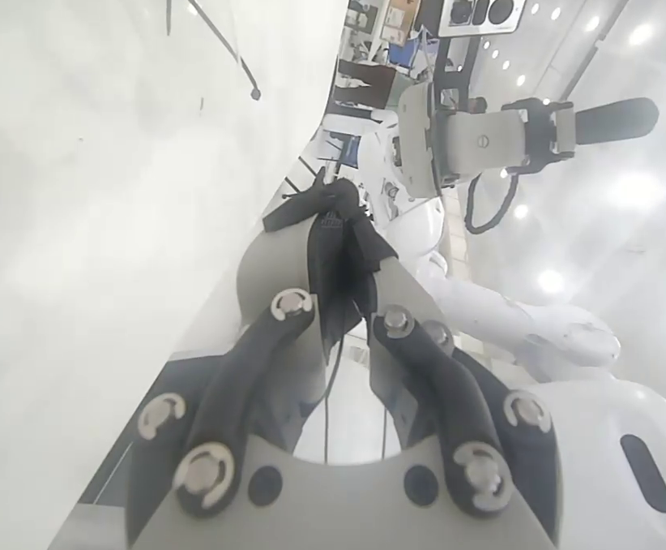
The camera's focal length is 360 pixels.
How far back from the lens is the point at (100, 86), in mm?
146 millimeters

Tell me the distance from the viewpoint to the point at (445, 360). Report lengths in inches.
3.2 inches

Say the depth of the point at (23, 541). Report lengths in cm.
22.2 centimeters

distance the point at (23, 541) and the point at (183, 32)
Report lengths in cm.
28.3 centimeters

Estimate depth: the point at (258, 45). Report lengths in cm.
28.2 centimeters

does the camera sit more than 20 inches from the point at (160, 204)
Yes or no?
no

